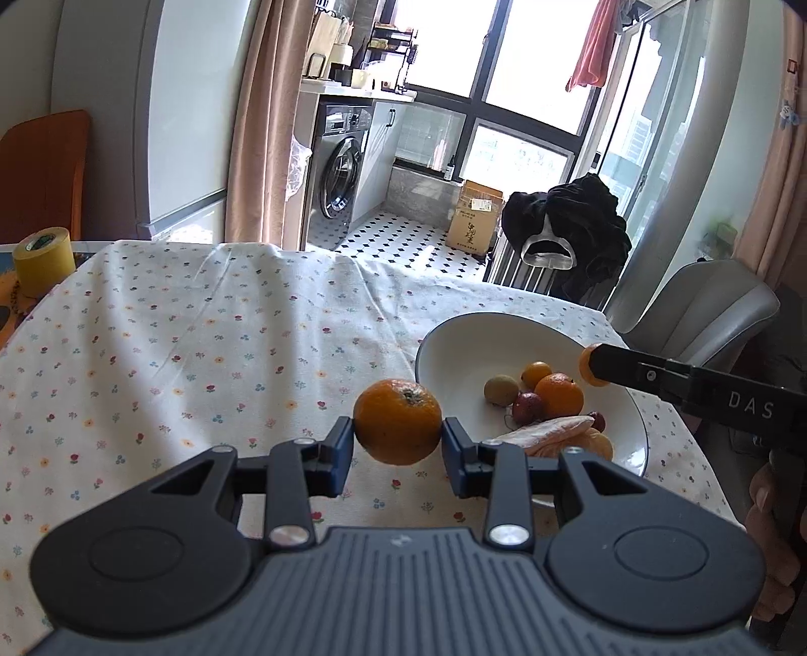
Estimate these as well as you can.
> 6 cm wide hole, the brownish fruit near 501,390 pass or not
yes
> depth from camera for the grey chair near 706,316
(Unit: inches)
32.6 in
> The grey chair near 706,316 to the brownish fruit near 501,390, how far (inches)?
39.0 in
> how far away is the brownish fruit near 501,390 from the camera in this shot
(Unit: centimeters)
28.8 cm
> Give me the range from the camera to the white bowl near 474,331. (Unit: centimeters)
32.7 cm
